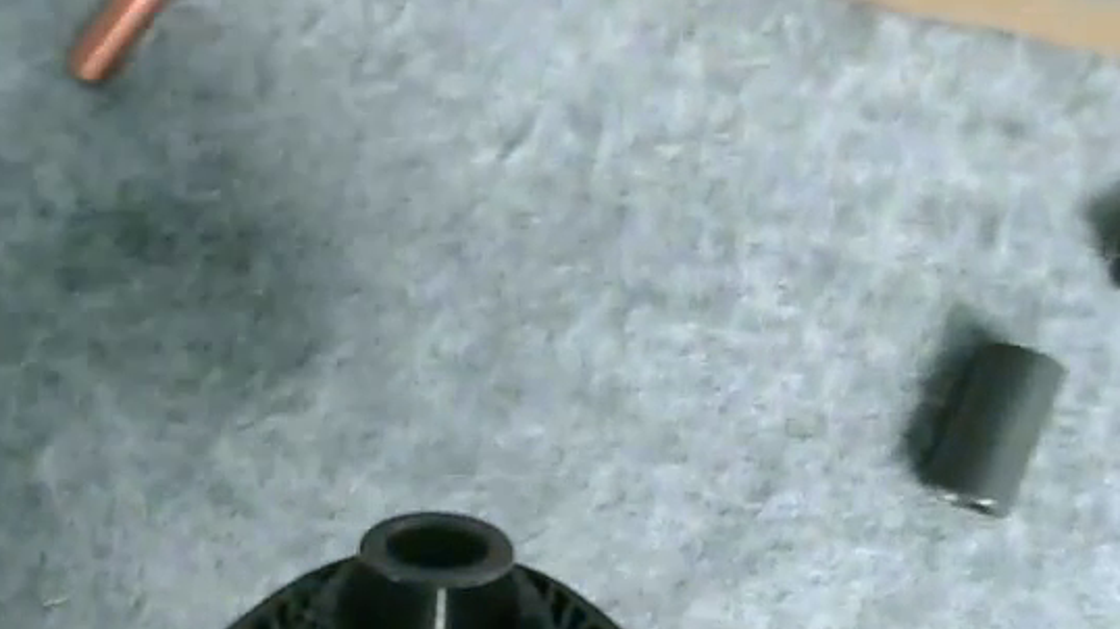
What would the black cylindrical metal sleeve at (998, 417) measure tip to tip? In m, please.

0.034 metres

